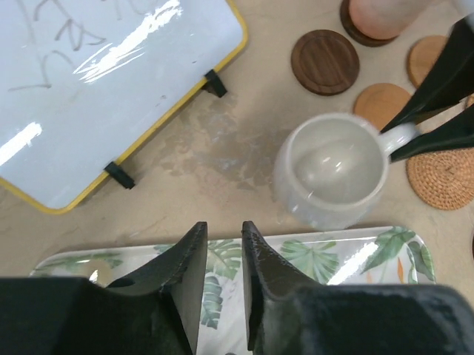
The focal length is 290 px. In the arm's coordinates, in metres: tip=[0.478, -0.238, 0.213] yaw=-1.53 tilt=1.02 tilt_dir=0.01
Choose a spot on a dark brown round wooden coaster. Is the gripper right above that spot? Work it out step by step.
Dark brown round wooden coaster: at (324, 58)
Where the gripper would land: (222, 232)
Error right in the image ≈ 0.127 m
Error up in the image ≈ 0.219 m
Image right, in the arm's axes = (cos(yaw), sin(yaw)) = (cos(-1.53), sin(-1.53)) = (0.041, -0.999)
Image up, in the arm's axes = (-sin(yaw), cos(yaw)) = (0.999, 0.041)
Move = error right × image right + error up × image up = 0.127 × (0.041, -0.999) + 0.219 × (0.999, 0.041) = (0.224, -0.118) m
Target = tip + move = (0.478, -0.238) + (0.224, -0.118) = (0.702, -0.356) m
Length of the move = √(0.224² + (-0.118)²) = 0.253 m
Lined up (within 0.02 m)? 0.253 ≥ 0.02, so no
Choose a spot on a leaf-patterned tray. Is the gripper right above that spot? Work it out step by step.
Leaf-patterned tray: at (384, 254)
Where the gripper would land: (222, 232)
Error right in the image ≈ 0.192 m
Error up in the image ≈ -0.026 m
Image right, in the arm's axes = (cos(yaw), sin(yaw)) = (cos(-1.53), sin(-1.53)) = (0.041, -0.999)
Image up, in the arm's axes = (-sin(yaw), cos(yaw)) = (0.999, 0.041)
Move = error right × image right + error up × image up = 0.192 × (0.041, -0.999) + (-0.026) × (0.999, 0.041) = (-0.018, -0.193) m
Target = tip + move = (0.478, -0.238) + (-0.018, -0.193) = (0.460, -0.431) m
Length of the move = √((-0.018)² + (-0.193)²) = 0.194 m
Lined up (within 0.02 m)? 0.194 ≥ 0.02, so no
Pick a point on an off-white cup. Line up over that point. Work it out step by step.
Off-white cup: at (331, 170)
Where the gripper would land: (222, 232)
Error right in the image ≈ 0.100 m
Error up in the image ≈ 0.057 m
Image right, in the arm's axes = (cos(yaw), sin(yaw)) = (cos(-1.53), sin(-1.53)) = (0.041, -0.999)
Image up, in the arm's axes = (-sin(yaw), cos(yaw)) = (0.999, 0.041)
Move = error right × image right + error up × image up = 0.100 × (0.041, -0.999) + 0.057 × (0.999, 0.041) = (0.061, -0.098) m
Target = tip + move = (0.478, -0.238) + (0.061, -0.098) = (0.539, -0.336) m
Length of the move = √(0.061² + (-0.098)²) = 0.115 m
Lined up already (within 0.02 m)? 0.115 ≥ 0.02, so no
